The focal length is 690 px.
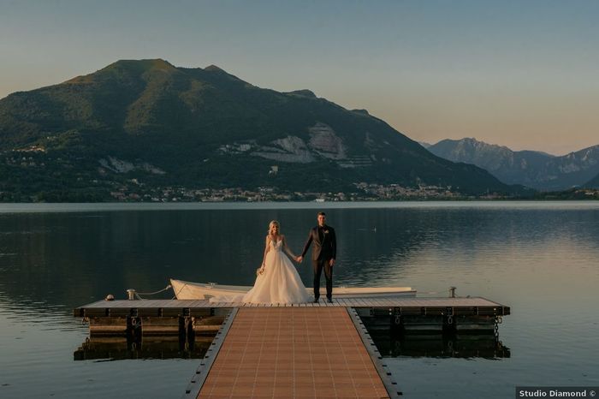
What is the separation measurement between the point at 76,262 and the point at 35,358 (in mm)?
38364

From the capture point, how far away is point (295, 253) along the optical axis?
234ft

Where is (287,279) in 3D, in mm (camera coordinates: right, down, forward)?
(-508, 3273, 28266)

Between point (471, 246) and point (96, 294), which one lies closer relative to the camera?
point (96, 294)

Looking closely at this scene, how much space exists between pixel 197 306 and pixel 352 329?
7.86 m

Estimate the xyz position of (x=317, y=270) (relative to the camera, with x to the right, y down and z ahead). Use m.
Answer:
(0.74, 2.85, 27.88)

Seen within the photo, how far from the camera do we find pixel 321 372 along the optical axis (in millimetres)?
18078

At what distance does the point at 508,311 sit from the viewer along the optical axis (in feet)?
95.0

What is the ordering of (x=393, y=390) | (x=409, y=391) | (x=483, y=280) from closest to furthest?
(x=393, y=390) → (x=409, y=391) → (x=483, y=280)

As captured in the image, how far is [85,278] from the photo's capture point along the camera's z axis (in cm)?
5191

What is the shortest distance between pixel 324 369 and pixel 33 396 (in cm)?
938

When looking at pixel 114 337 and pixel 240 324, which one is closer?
pixel 240 324

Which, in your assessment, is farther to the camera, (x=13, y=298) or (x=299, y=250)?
(x=299, y=250)

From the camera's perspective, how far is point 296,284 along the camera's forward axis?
28.4 m

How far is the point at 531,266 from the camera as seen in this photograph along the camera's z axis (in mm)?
59688

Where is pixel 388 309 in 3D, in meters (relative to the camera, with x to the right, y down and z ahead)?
(3.78, 4.65, 29.19)

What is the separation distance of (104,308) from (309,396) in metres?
15.4

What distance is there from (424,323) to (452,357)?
3.52 metres

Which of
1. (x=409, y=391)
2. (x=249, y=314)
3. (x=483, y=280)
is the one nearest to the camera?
(x=409, y=391)

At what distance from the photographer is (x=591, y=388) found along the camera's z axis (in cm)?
2184

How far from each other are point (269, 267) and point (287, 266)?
2.26ft

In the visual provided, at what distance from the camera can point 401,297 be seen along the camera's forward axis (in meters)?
33.1

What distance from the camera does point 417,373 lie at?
24.2m
